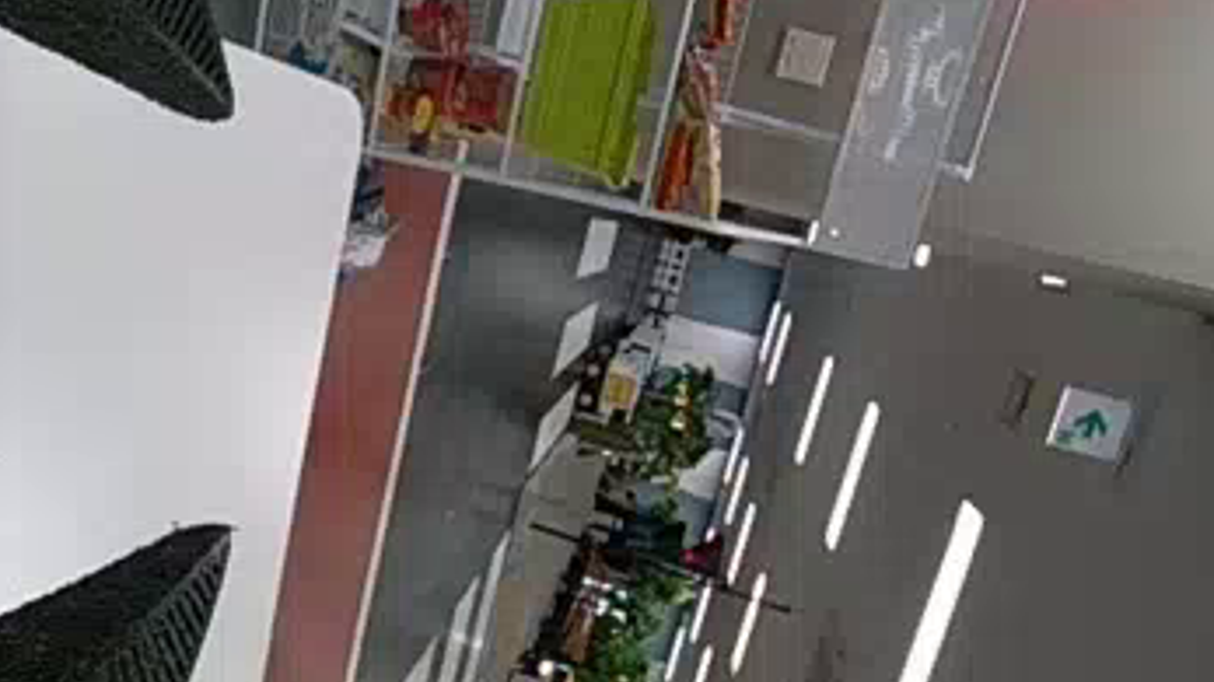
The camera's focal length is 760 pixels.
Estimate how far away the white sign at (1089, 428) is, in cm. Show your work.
Physical span ≈ 20.4 cm
Edges: (1084, 452), (1097, 398)
Span in pixels = √((1097 - 1084)² + (452 - 398)²) = 56 px
Distance = focal length × physical span / span in pixels = 760 × 20.4 / 56 = 276.9 cm
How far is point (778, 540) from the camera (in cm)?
851.9
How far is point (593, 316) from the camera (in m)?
8.274
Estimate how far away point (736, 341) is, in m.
12.387
